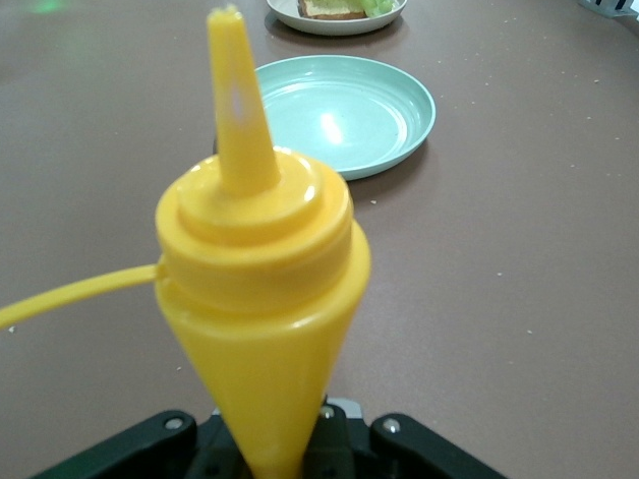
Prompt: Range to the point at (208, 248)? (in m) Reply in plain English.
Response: 0.067 meters.

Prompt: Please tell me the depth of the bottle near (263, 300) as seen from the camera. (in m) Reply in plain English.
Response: 0.068 meters from the camera.

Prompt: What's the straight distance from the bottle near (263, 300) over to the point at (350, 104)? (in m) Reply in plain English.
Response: I get 0.358 meters.

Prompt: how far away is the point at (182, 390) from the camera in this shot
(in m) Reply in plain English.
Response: Roughly 0.215 meters.

